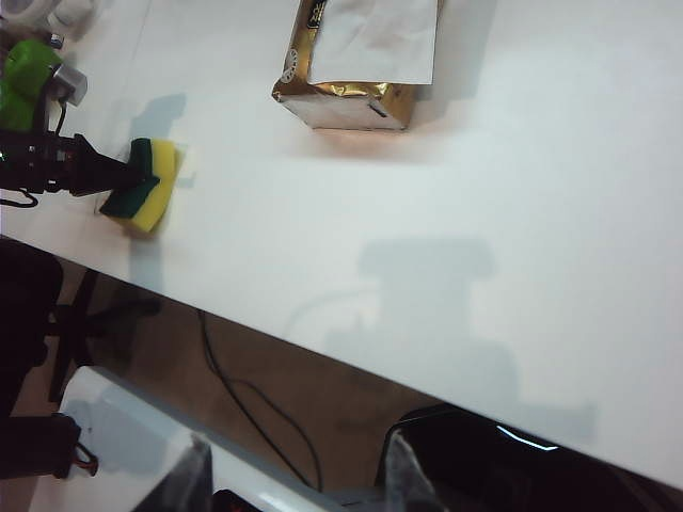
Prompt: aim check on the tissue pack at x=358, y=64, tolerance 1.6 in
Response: yes

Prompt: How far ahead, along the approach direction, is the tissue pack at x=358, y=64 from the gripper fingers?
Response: about 11.2 in

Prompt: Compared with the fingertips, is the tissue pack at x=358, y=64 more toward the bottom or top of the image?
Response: top

